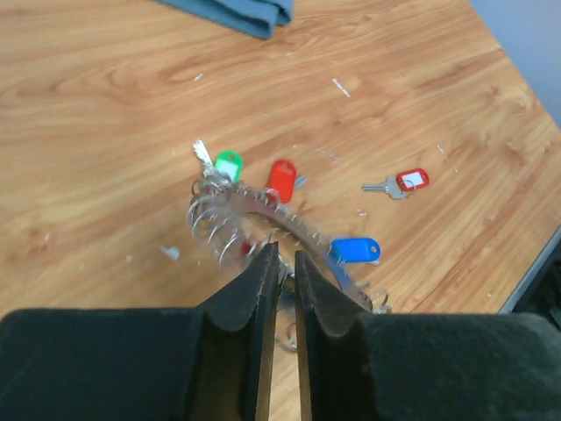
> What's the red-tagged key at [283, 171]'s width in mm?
22 mm
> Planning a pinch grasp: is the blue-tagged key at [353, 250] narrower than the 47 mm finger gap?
Yes
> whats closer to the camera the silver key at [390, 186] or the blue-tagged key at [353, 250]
The blue-tagged key
